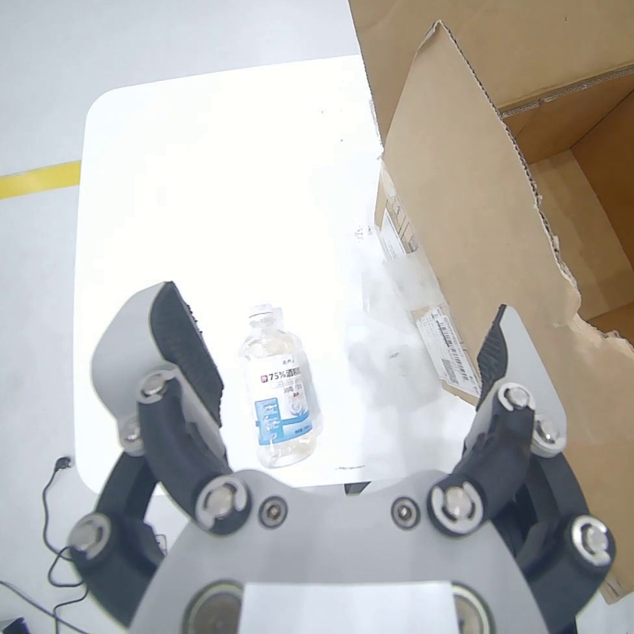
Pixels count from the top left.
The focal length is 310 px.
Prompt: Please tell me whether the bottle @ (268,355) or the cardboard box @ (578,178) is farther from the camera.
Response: cardboard box

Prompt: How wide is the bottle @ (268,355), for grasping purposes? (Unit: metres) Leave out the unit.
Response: 0.063

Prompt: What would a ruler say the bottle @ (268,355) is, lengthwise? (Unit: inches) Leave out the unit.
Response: 7.0

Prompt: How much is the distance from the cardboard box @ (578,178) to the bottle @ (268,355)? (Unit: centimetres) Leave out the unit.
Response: 48.3

